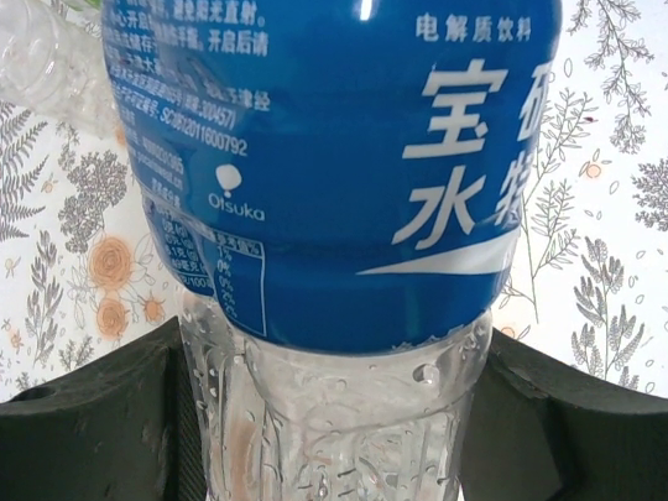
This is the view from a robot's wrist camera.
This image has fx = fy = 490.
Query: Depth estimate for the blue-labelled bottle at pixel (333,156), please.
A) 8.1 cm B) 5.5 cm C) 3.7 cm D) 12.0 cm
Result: B)
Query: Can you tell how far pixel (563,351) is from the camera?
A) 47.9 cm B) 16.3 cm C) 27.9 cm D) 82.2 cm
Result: C)
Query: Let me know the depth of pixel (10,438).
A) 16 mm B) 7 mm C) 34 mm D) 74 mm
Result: C)
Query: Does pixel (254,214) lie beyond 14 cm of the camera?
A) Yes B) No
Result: B)
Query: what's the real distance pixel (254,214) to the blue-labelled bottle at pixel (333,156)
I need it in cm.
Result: 1.3 cm
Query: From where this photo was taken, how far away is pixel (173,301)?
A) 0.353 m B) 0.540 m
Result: A)
